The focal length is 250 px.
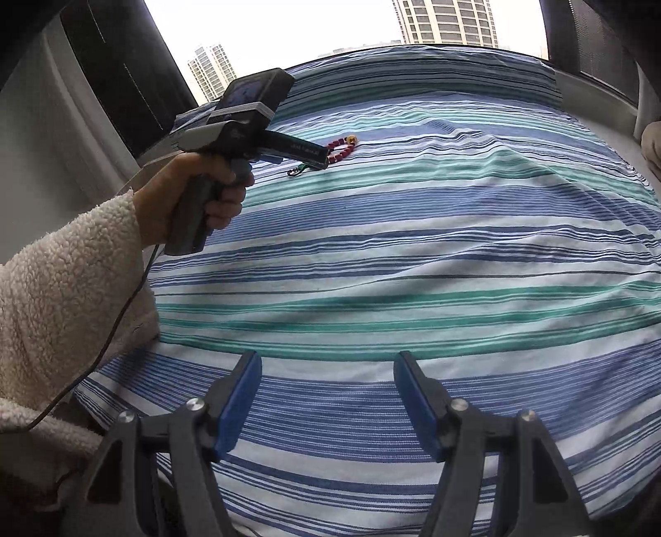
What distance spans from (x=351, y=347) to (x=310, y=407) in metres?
0.050

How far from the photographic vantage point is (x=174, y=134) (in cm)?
63.8

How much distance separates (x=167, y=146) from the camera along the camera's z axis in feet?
2.245

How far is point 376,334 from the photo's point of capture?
0.171m

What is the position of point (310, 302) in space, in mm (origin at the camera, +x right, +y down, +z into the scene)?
(-13, 13, 199)

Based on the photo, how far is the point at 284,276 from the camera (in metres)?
0.229

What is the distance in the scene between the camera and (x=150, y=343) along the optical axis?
0.234 metres

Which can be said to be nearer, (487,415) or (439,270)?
(487,415)

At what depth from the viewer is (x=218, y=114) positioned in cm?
20.6

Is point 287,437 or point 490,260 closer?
point 287,437

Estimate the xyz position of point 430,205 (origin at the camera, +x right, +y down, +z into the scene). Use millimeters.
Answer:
(103, -80, 228)

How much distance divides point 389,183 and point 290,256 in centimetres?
14.0

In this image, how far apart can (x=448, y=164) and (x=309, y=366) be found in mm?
276

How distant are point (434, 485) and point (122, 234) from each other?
298 millimetres

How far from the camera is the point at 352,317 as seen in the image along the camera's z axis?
0.604ft

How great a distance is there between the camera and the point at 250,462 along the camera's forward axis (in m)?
0.139

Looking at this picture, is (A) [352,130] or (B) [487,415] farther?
(A) [352,130]
